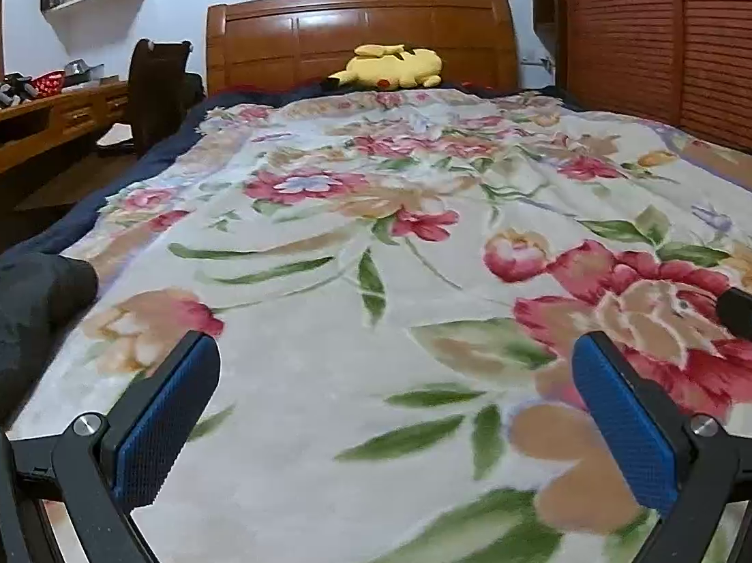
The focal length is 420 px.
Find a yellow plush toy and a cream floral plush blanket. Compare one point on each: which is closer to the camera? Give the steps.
Yellow plush toy: pixel (395, 68), depth ~ 156.4 cm
Cream floral plush blanket: pixel (378, 252), depth ~ 45.8 cm
Compare the depths: 45.8 < 156.4
Closer to the camera: cream floral plush blanket
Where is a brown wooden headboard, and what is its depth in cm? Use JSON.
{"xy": [357, 34], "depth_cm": 169.9}
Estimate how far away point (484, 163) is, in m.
0.751
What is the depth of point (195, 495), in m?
0.173
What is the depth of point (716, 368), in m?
0.240
